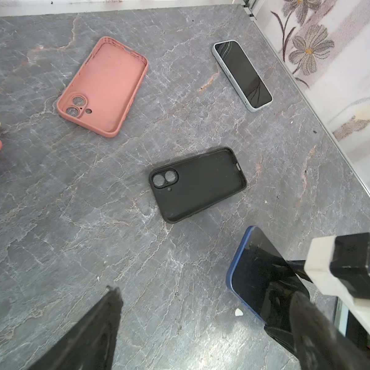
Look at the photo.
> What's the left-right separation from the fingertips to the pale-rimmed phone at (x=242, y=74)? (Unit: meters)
right by 0.080 m
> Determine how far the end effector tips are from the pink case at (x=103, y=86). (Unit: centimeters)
30.5 cm
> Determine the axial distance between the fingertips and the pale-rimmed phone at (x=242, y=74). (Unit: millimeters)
403 mm
